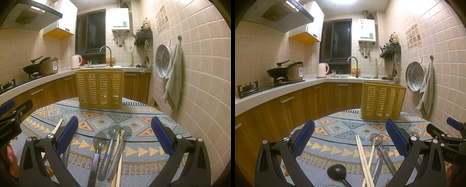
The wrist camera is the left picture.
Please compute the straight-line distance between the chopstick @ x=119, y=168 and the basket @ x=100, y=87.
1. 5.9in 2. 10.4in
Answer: 2
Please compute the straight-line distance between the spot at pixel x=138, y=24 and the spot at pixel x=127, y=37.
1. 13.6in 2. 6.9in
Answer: 1
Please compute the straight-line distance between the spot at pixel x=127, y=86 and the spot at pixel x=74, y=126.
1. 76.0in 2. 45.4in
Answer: 2
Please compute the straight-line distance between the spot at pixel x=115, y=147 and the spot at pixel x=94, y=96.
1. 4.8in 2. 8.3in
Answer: 2
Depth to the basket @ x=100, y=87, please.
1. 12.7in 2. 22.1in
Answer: 1
